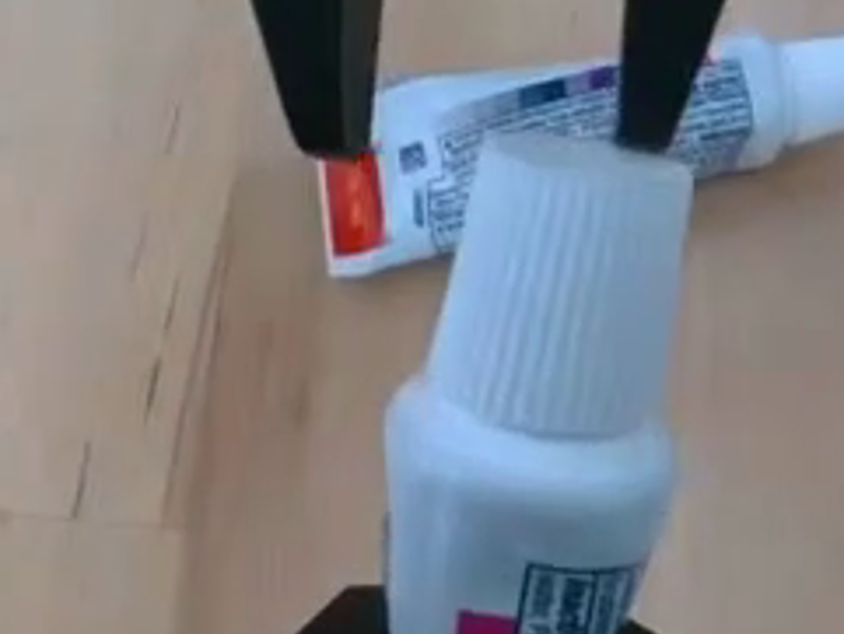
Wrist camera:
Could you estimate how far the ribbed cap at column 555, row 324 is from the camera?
7.7 centimetres
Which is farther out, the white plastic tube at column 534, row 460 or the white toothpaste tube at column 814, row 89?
The white toothpaste tube
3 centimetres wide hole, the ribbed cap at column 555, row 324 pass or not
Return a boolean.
True
